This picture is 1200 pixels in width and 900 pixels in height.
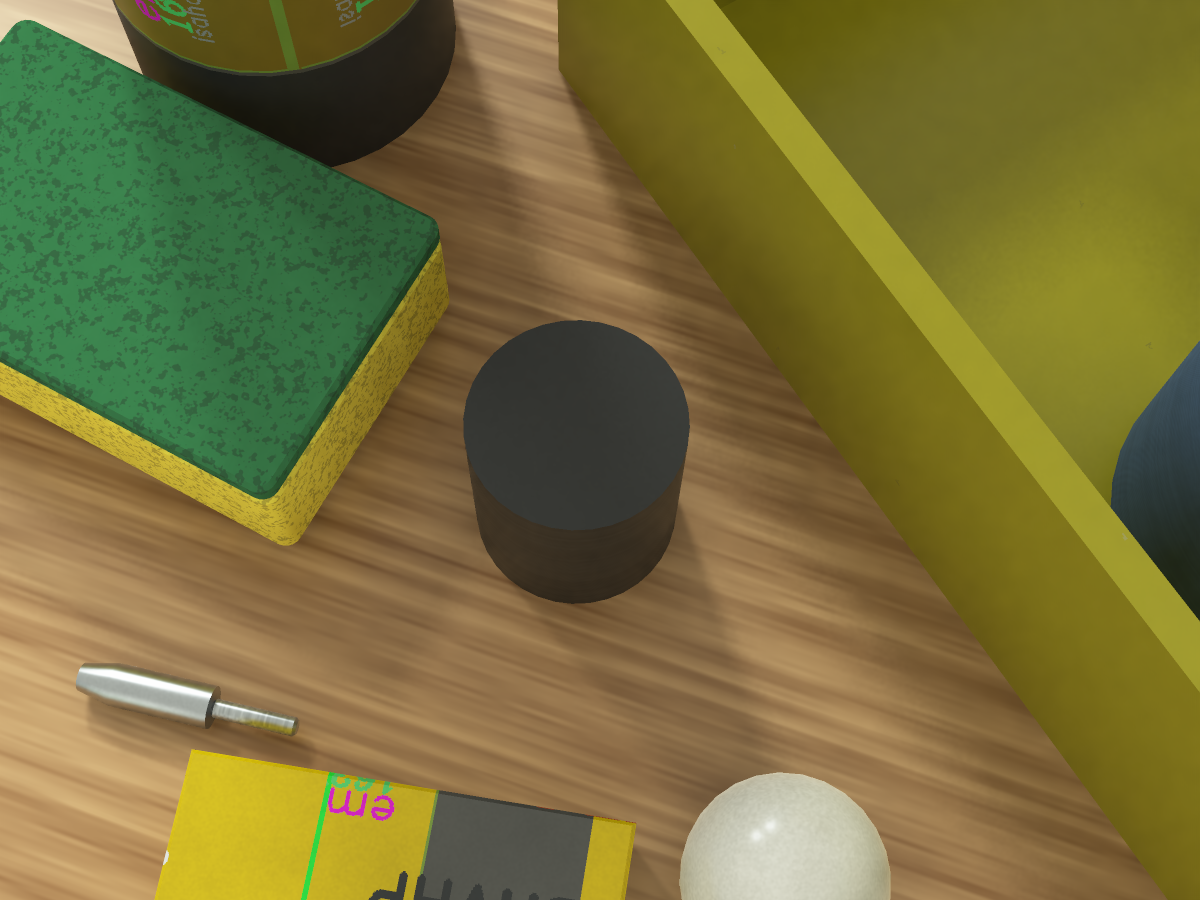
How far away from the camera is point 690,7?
1.095ft

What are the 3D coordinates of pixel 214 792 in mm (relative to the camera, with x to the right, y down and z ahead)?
(-72, 64, 325)

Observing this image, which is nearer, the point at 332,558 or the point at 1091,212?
the point at 332,558

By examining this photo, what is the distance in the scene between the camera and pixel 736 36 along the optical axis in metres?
0.332

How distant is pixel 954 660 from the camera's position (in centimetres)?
36.5

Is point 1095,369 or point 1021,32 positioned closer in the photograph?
point 1095,369

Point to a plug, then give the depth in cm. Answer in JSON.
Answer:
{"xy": [173, 698], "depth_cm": 35.1}

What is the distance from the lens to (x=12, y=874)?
1.136 feet

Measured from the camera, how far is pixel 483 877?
1.052ft

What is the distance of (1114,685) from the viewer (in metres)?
0.316

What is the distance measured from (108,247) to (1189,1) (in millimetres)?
262

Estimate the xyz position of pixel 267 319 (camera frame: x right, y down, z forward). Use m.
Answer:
(-0.067, -0.026, 0.351)

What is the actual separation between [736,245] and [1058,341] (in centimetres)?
7.8

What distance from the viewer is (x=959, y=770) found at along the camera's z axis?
35.7cm

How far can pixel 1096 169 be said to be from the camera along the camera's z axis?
0.405 meters

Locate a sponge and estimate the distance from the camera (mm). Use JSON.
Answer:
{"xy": [197, 286], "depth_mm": 353}

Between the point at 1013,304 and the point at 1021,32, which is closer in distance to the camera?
the point at 1013,304

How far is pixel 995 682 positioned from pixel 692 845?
81 millimetres

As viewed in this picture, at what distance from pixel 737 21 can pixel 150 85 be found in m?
0.140
